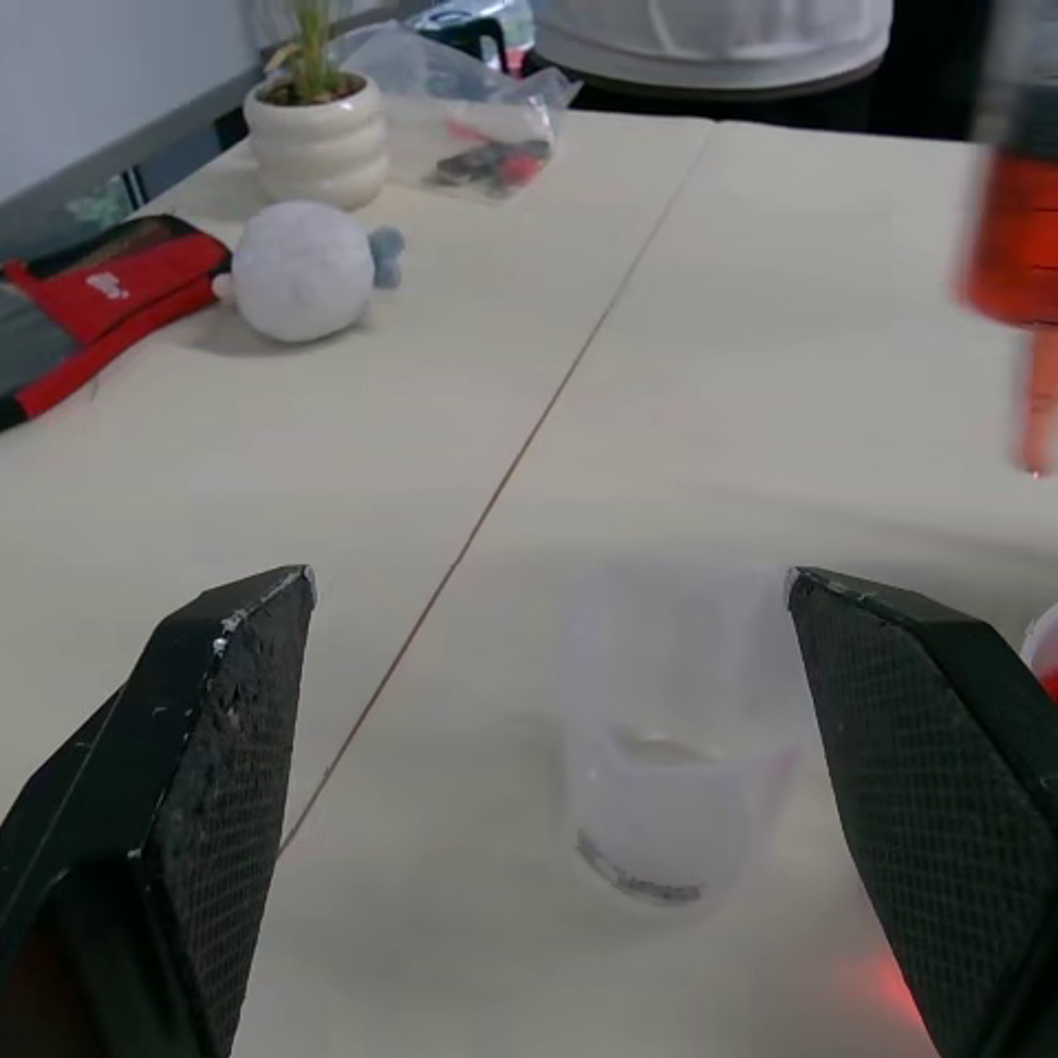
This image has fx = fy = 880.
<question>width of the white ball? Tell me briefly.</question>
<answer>Best guess: 7.8 centimetres.</answer>
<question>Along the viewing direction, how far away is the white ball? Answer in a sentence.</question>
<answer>It's roughly 46.3 centimetres from the lens.</answer>
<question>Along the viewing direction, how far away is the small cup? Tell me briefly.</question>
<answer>Approximately 29.8 centimetres.</answer>
